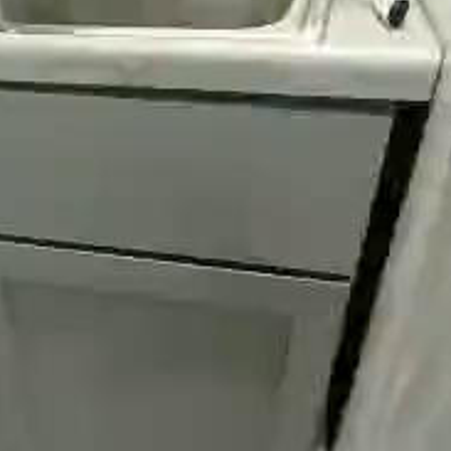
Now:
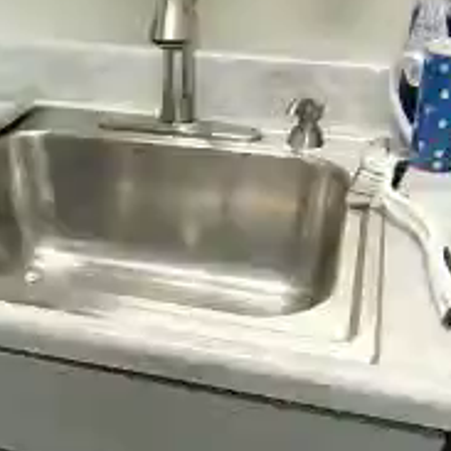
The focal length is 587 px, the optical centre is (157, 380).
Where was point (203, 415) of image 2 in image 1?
[156, 132]
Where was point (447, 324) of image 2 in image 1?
[391, 25]
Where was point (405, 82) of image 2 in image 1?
out of view
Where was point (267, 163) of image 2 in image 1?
out of view
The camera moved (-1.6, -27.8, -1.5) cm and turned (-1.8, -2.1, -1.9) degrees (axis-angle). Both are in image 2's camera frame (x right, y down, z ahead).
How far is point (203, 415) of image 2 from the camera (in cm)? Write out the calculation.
In image 1: (156, 132)
Lens distortion: small
Without the rotation = (156, 132) rotated by (1.8, 2.1, 1.9) degrees = (186, 110)
Parallax in y = 110 − 415 = -305 px
Pixels from centre = 110 − 380 = -270 px
Depth = (focal length × move down − pixels from centre × move ahead) ÷ parallax = (587 × (-27.8) − (-270) × (-1.5)) ÷ (-305) = (-16318.6 − 405) ÷ (-305) = -16723.6 ÷ (-305) = 54.8 cm
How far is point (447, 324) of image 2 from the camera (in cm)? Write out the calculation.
In image 1: (391, 25)
Lens distortion: small
Without the rotation = (391, 25) rotated by (1.8, 2.1, 1.9) degrees = (434, 2)
Parallax in y = 2 − 324 = -322 px
Pixels from centre = 2 − 380 = -378 px
Depth = (focal length × move down − pixels from centre × move ahead) ÷ parallax = (587 × (-27.8) − (-378) × (-1.5)) ÷ (-322) = (-16318.6 − 567) ÷ (-322) = -16885.6 ÷ (-322) = 52.4 cm
